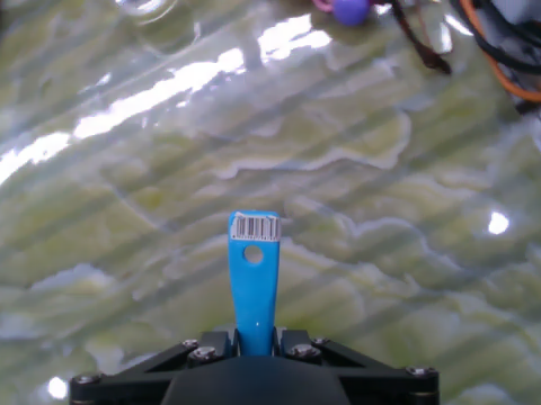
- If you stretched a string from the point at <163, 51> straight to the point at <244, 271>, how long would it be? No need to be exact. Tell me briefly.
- It comes to 26 centimeters.
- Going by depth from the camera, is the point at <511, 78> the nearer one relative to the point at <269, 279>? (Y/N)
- N
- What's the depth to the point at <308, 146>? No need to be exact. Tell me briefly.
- Around 36 centimeters.
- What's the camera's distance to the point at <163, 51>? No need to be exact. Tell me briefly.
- About 38 centimeters from the camera.
